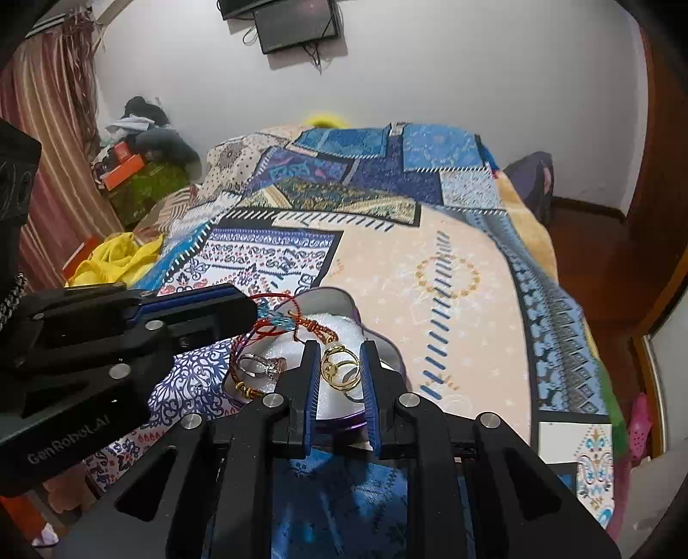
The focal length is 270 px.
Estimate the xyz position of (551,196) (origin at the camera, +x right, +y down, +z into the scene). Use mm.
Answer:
(1038, -421, 909)

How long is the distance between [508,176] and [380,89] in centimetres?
77.2

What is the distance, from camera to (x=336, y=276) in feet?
0.757

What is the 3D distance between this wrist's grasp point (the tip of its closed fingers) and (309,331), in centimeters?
4.2

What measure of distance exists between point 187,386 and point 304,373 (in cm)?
13.7

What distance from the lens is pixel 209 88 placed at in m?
1.123

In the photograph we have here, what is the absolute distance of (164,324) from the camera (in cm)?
8.3

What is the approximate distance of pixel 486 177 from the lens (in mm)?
470

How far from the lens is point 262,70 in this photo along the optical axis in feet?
3.392

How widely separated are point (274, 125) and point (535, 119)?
1.450m

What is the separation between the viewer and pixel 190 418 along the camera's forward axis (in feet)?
0.211

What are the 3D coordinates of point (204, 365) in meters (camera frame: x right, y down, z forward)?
(-0.103, 0.064, 0.187)

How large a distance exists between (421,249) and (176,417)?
0.254m

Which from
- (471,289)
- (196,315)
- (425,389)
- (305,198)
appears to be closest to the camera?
(196,315)

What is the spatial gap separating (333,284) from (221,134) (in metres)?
1.622

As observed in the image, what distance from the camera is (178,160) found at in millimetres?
1398

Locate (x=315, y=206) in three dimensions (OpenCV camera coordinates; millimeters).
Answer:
(-23, -93, 306)

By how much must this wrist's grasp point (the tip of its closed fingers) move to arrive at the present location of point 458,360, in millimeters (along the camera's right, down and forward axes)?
(76, 11, 19)

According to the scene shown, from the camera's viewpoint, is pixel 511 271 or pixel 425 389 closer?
pixel 425 389

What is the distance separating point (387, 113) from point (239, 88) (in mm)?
836

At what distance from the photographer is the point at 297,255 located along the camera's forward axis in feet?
0.860

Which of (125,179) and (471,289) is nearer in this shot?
(471,289)

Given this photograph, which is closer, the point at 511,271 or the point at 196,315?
the point at 196,315

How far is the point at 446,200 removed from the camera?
462 mm

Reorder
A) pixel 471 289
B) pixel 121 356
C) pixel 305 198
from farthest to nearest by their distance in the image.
pixel 305 198 → pixel 471 289 → pixel 121 356

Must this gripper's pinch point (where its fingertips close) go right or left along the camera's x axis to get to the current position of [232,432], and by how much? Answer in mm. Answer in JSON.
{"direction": "left", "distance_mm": 29}

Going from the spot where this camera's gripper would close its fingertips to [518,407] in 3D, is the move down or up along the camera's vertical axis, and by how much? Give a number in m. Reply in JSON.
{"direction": "down", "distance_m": 0.034}
